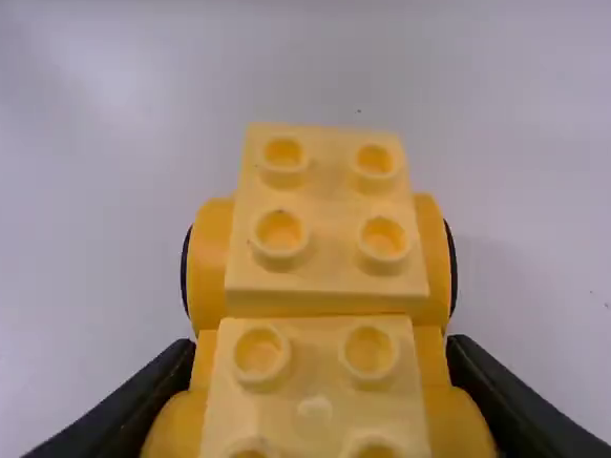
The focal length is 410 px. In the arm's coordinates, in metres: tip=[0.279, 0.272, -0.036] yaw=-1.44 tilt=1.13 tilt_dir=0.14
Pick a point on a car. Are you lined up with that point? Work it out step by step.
Car: at (328, 223)
Spot straight below the gripper: (325, 361)
Gap right in the image ≈ 0.002 m
Gap up in the image ≈ 0.012 m
Image right, in the arm's axes = (cos(yaw), sin(yaw)) = (cos(-1.44), sin(-1.44)) = (0.130, -0.991)
Image up, in the arm's axes = (-sin(yaw), cos(yaw)) = (0.991, 0.130)
Move = gap right · image right + gap up · image up = 0.002 · (0.130, -0.991) + 0.012 · (0.991, 0.130) = (0.012, 0.000) m
New position = tip + move = (0.279, 0.272) + (0.012, 0.000) = (0.291, 0.272) m
Length of the move = √(0.012² + 0.000²) = 0.012 m
Lined up (within 0.02 m)? 0.012 < 0.02, so yes
